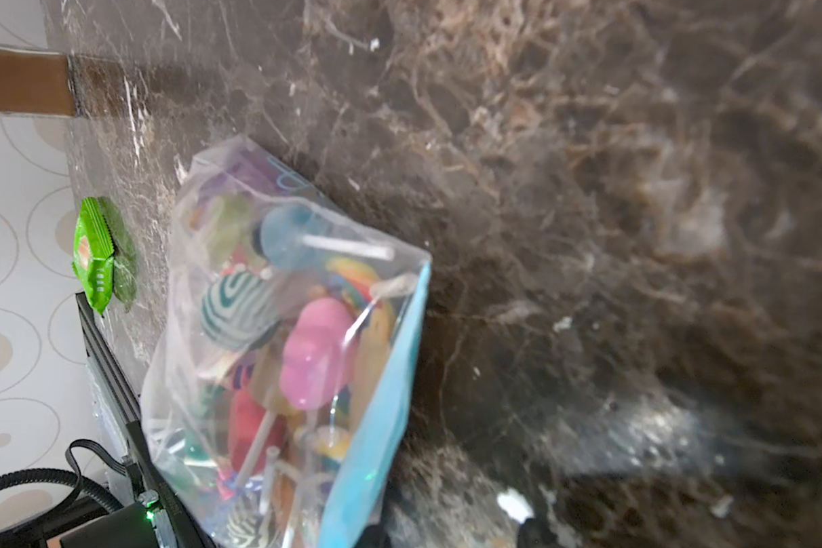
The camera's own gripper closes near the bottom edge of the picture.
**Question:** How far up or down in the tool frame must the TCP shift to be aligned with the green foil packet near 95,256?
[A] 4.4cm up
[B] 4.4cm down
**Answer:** B

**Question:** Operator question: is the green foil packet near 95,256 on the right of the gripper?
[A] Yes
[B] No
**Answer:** B

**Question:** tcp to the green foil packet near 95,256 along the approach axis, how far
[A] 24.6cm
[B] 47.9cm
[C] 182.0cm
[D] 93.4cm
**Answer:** A

